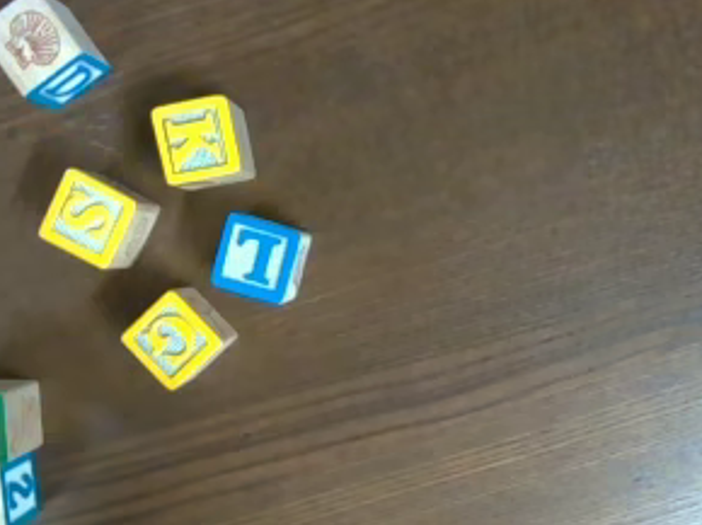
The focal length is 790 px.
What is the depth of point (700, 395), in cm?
35.4
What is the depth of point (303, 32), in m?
0.332
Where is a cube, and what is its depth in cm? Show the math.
Position in the image: (32, 35)
Edge pixels: (10, 76), (78, 25)
Apparent size = sqrt((78 - 10)^2 + (76 - 25)^2) = 85 px
Actual size ≈ 3.3 cm
Distance = focal length * actual size / apparent size = 790 * 3.3 / 85 = 30.7 cm
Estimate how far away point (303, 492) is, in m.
0.357
